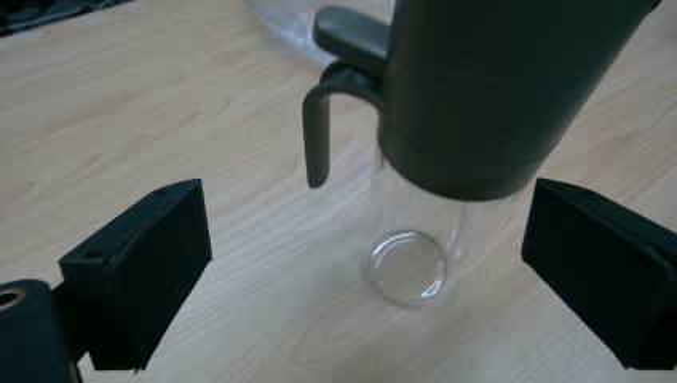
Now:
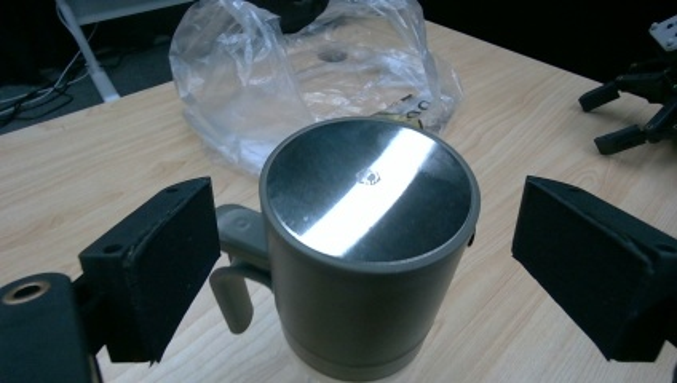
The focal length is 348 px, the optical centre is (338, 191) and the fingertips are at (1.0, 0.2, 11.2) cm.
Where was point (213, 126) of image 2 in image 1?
[280, 7]
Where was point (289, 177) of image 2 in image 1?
out of view
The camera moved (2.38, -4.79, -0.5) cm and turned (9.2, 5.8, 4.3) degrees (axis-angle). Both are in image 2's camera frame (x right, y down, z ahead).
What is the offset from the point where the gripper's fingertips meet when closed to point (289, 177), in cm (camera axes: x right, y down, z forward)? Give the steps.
In image 1: out of view, so can't triangulate
Depth ≈ 9.9 cm
Right of the camera = (x − centre x) × depth / focal length = (289 − 338) × 9.9 / 348 = -1.4 cm
Down from the camera = (y − centre y) × depth / focal length = (177 − 191) × 9.9 / 348 = -0.4 cm
From the fingertips = (right, down, depth) − fingertips = (-1.4, -0.4, 9.9) − (1.0, 0.2, 11.2) = (-2.4, -0.6, -1.3) cm
Between the fingers? maybe
